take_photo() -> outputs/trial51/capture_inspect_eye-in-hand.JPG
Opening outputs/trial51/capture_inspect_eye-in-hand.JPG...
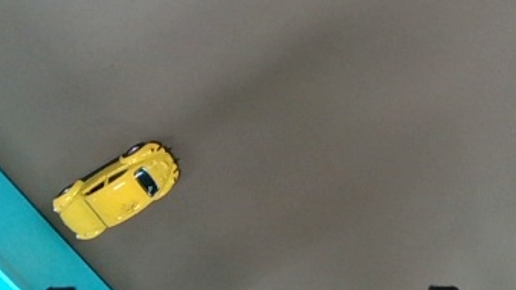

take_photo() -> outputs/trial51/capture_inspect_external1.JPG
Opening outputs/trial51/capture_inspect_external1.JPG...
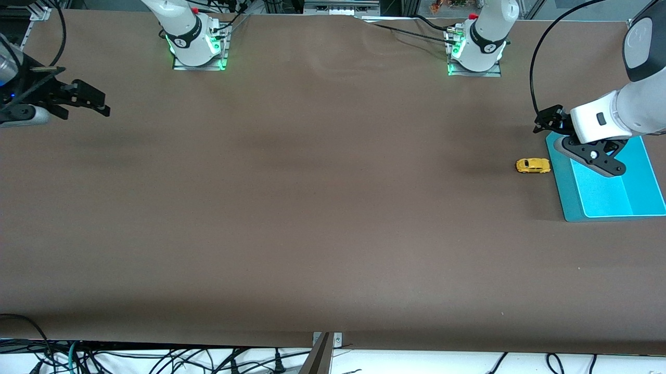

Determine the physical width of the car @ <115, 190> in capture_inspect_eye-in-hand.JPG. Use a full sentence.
Measured across, the car @ <115, 190> in capture_inspect_eye-in-hand.JPG comes to 4.8 cm.

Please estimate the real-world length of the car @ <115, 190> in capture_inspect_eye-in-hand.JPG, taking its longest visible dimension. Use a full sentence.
A ruler laid along the car @ <115, 190> in capture_inspect_eye-in-hand.JPG would read about 10.2 cm.

